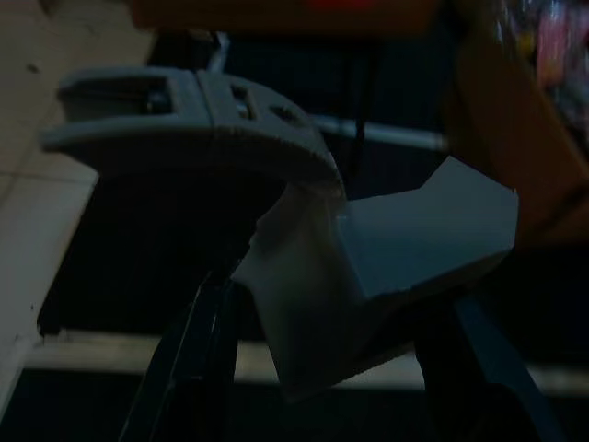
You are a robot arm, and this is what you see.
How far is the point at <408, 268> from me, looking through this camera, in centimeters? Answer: 6.6 cm from the camera.
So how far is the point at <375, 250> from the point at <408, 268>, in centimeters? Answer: Estimated: 0.7 cm.
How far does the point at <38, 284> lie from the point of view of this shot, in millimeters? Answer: 695 mm.
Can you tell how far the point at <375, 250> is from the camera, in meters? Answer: The camera is 0.067 m from the point at <375, 250>.
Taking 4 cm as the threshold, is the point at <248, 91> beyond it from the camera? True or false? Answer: True
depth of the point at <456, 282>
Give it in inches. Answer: Estimated at 2.8 in.
